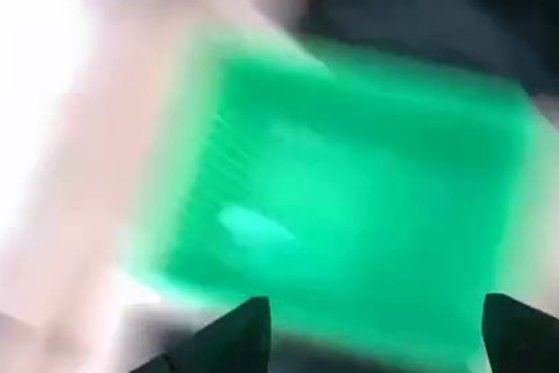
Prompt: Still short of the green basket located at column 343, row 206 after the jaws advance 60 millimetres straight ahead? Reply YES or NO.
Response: YES

